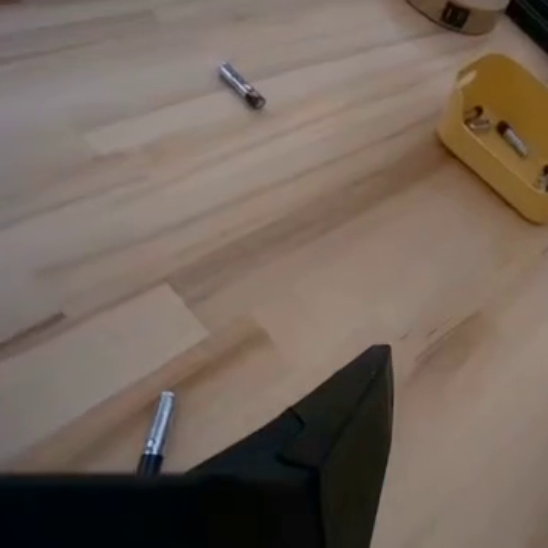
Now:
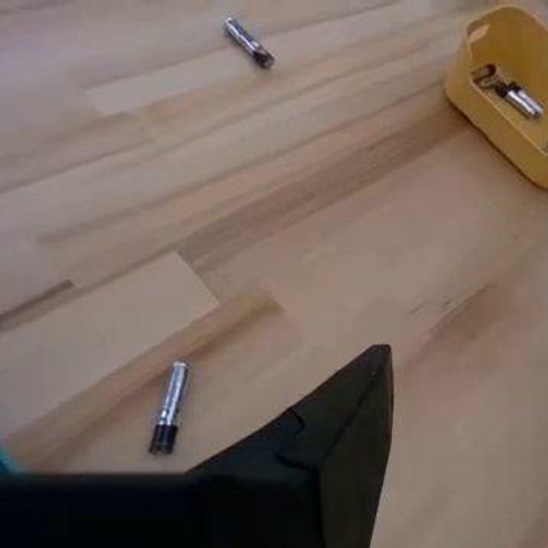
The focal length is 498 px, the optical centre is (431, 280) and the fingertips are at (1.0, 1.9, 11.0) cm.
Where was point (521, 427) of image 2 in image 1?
[511, 449]
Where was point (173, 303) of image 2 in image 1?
[163, 334]
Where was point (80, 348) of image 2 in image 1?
[71, 378]
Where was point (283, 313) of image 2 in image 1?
[272, 341]
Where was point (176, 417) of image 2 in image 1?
[162, 446]
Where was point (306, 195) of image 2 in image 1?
[297, 227]
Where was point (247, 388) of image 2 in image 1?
[234, 416]
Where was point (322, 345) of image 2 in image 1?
[310, 372]
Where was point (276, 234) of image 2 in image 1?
[266, 266]
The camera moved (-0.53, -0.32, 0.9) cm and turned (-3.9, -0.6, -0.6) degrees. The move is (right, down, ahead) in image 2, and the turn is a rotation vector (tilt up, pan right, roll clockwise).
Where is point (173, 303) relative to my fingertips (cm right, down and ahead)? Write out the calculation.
Match in image 1: (163, 334)
Lens distortion: small
Corrected for the turn = (163, 334) rotated by (3.9, 0.6, 0.6) degrees = (171, 297)
Disparity in y = 297 - 303 = -6 px, too small to triangulate
Estimated depth ≈ 26.8 cm
Right of the camera = (x - centre x) × depth / focal length = (173 - 431) × 26.8 / 498 = -13.9 cm
Down from the camera = (y - centre y) × depth / focal length = (303 - 280) × 26.8 / 498 = 1.2 cm
Offset = (right, down, depth) - fingertips = (-13.9, 1.2, 26.8) - (1.0, 1.9, 11.0) = (-14.9, -0.7, 15.8) cm
Is that point where the fingertips would close? no
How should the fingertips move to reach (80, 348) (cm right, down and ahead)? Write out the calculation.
Match in image 1: (71, 378)
Lens distortion: small, but the point shifts too little to triangulate reliably
Estimated depth ≈ 24.1 cm
Right of the camera ≈ -17.3 cm
Down from the camera ≈ 3.3 cm
Offset = (right, down, depth) - fingertips = (-17.3, 3.3, 24.1) - (1.0, 1.9, 11.0) = (-18.3, 1.4, 13.1) cm
Is that point where the fingertips would close? no
